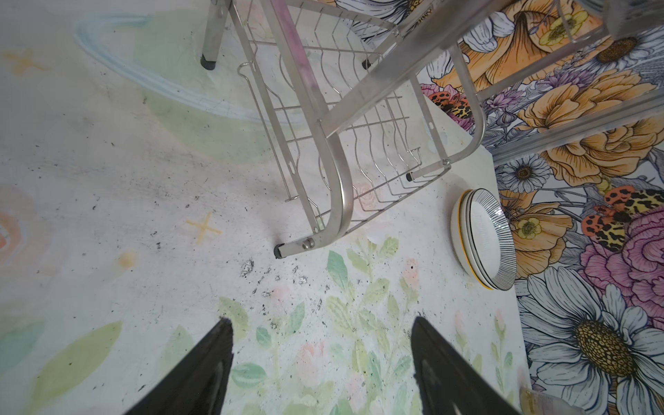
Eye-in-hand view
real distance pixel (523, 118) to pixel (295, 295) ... 788 mm
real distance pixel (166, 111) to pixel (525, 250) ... 922 mm
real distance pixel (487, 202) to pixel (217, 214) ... 589 mm
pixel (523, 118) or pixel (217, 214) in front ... pixel (217, 214)
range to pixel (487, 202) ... 553 mm
